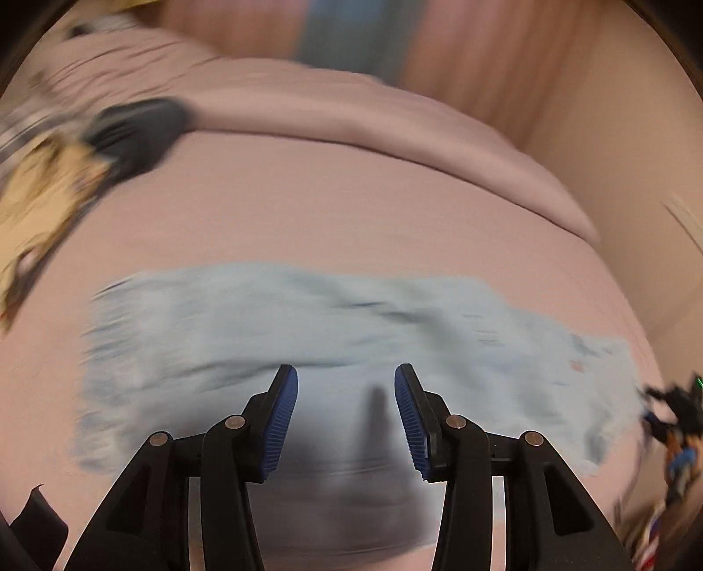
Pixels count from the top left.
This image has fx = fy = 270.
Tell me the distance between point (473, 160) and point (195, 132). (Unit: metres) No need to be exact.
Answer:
0.55 metres
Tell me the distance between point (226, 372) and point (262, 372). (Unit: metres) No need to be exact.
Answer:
0.02 metres
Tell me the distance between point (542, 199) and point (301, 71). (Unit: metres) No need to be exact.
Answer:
0.86 metres
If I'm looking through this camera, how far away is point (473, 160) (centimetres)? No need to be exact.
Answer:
It's 46 centimetres away.
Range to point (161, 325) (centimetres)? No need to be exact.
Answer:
14 centimetres, roughly.
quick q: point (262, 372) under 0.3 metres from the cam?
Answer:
Yep
